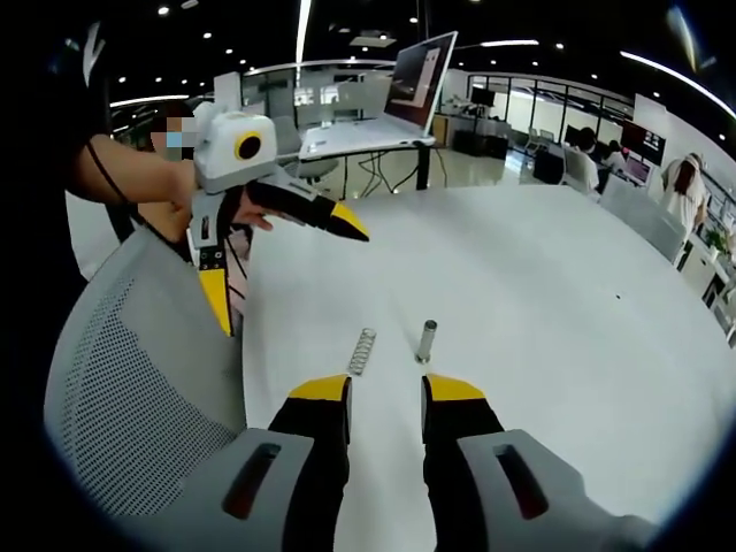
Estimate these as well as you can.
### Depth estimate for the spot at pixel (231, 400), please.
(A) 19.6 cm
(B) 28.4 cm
A

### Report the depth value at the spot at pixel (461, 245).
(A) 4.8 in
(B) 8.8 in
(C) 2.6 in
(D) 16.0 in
D

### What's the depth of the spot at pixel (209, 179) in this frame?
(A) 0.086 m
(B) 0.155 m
B

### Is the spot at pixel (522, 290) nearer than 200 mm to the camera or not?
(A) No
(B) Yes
A

